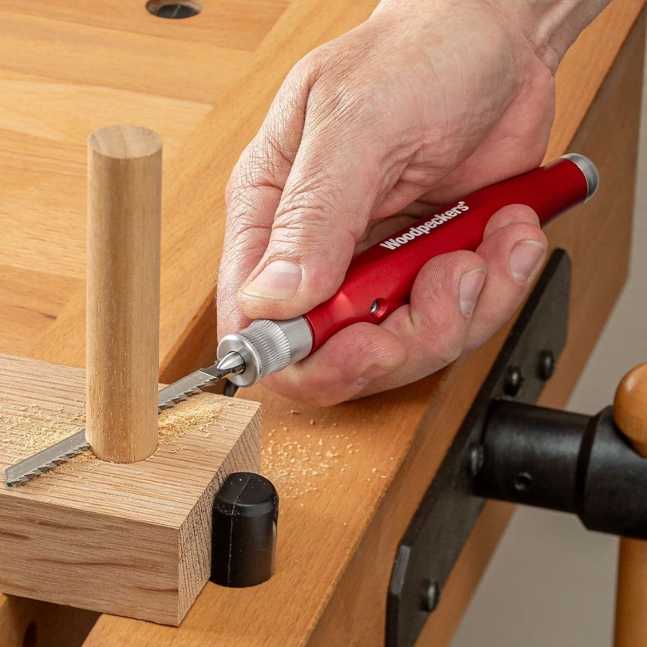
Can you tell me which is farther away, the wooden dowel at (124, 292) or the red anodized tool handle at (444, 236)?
red anodized tool handle
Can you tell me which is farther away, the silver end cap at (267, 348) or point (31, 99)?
point (31, 99)
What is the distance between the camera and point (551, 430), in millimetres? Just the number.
609
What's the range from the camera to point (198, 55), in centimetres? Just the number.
70.9
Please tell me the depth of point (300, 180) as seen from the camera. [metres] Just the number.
0.548
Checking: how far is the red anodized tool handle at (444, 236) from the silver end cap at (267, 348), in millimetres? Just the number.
88
